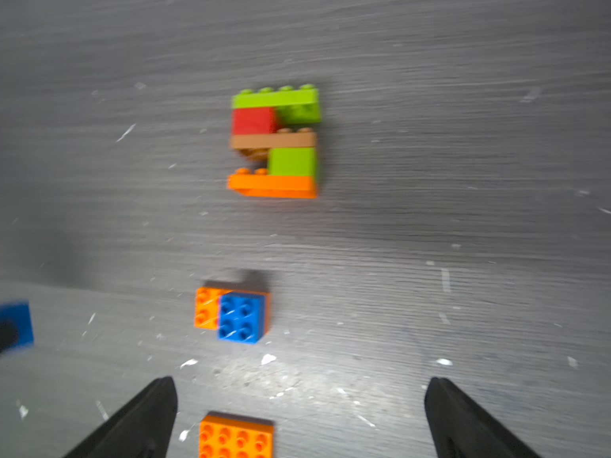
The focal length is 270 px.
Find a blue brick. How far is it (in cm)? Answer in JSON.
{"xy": [242, 307], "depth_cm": 19.6}
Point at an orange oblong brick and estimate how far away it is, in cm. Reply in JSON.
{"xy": [234, 442], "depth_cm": 22.0}
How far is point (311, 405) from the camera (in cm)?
21.6
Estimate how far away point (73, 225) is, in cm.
27.2
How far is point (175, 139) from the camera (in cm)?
24.8
